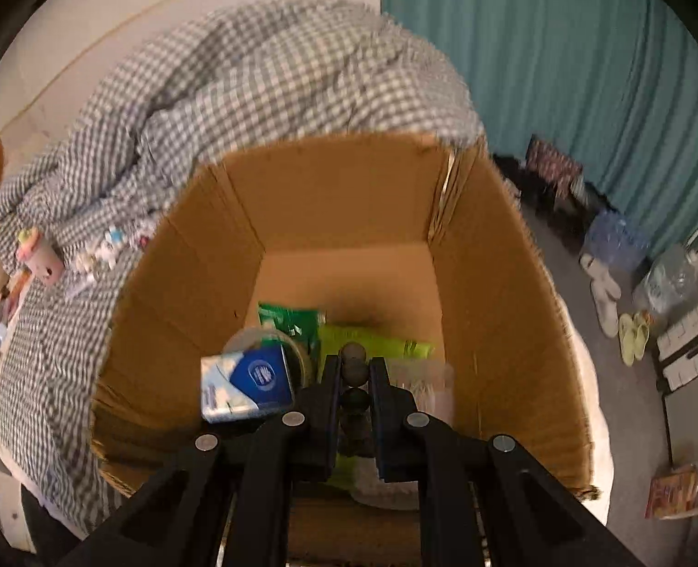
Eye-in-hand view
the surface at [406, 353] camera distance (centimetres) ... 22
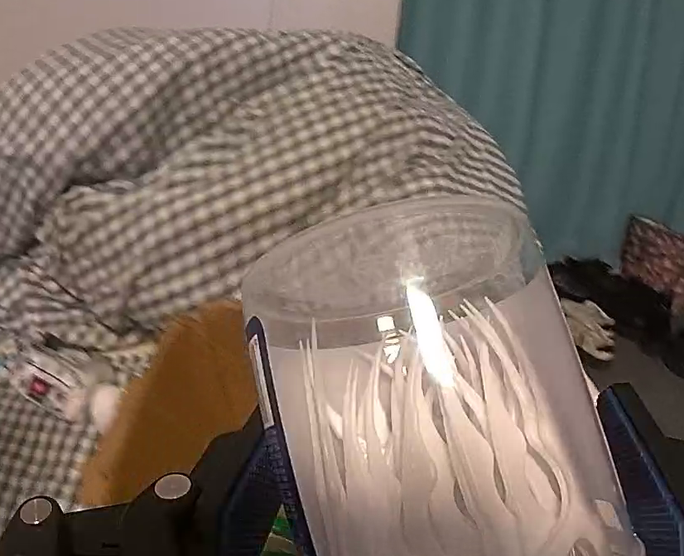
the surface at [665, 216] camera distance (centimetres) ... 170
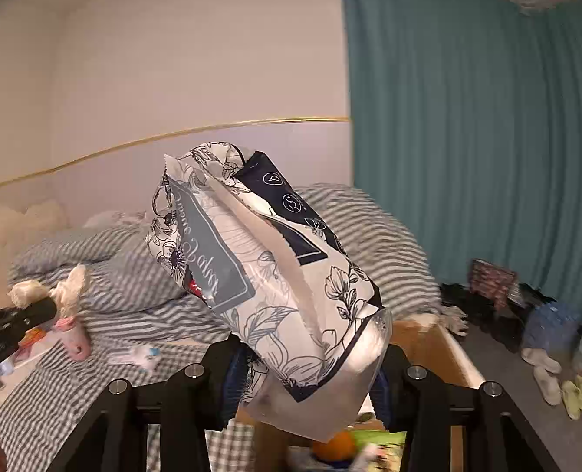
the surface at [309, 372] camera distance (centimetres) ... 8
